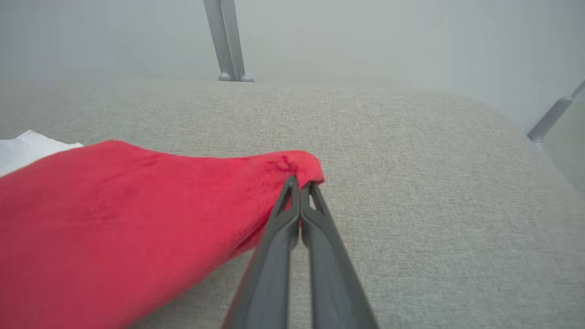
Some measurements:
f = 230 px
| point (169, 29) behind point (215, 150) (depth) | 35 cm |
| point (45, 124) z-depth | 27 cm |
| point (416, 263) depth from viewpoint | 16 cm |
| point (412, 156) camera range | 24 cm |
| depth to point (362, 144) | 25 cm |
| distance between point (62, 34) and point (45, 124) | 59 cm |
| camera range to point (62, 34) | 61 cm |
